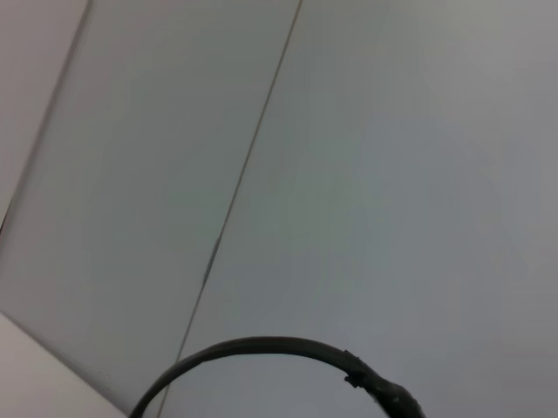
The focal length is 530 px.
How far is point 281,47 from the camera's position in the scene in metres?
0.541

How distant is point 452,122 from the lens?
0.424 m

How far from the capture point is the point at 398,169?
1.449 feet

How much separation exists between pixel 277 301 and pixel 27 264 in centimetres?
40.8

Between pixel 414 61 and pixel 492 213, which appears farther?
pixel 414 61

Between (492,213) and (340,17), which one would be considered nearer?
(492,213)

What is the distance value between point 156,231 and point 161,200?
1.37 inches

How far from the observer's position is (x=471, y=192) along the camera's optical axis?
0.404 m

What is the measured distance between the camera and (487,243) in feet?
1.279

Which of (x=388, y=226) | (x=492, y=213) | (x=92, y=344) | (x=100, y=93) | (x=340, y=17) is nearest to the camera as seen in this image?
(x=492, y=213)

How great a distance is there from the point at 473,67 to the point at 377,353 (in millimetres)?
241

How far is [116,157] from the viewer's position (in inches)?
25.70

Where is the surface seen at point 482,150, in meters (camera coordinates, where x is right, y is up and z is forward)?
(0.151, 0.046, 0.406)

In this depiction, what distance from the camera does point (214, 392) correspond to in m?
0.503

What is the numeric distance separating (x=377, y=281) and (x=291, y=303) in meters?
0.085

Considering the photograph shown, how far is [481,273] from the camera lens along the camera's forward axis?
0.388 metres

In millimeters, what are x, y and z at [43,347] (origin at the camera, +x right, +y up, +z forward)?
(-298, -169, 658)

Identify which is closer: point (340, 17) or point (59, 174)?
point (340, 17)

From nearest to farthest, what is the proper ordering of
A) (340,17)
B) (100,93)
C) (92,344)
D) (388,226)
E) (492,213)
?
(492,213) → (388,226) → (340,17) → (92,344) → (100,93)

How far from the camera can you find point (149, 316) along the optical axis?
569 mm

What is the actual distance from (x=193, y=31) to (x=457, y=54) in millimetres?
319

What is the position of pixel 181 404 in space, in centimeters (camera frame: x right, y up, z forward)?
(-10.1, -19.1, 52.2)

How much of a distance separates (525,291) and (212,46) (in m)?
0.415
